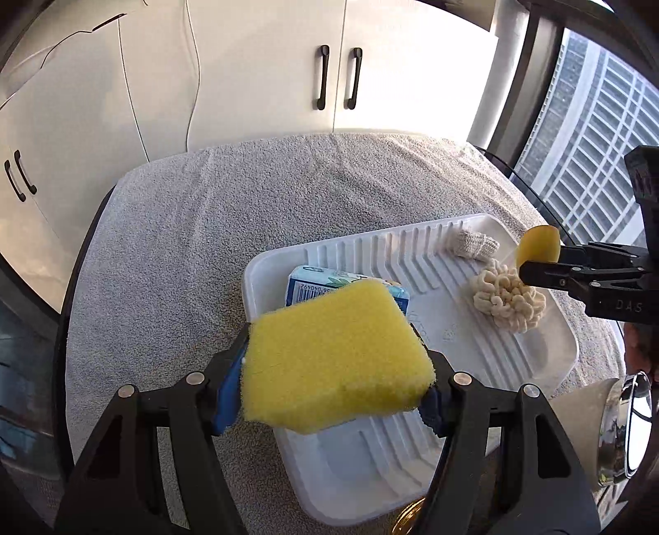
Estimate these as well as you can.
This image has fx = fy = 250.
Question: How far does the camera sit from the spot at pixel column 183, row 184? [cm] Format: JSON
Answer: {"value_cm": 28.5}

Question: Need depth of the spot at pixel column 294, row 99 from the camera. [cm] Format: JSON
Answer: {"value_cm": 38.9}

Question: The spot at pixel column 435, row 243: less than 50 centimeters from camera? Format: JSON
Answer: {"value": true}

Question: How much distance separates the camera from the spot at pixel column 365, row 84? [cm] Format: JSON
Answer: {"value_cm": 39.2}

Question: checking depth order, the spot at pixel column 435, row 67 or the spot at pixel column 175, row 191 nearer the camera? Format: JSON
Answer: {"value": "spot at pixel column 175, row 191"}

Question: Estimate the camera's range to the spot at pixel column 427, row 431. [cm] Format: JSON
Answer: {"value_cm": 14.1}

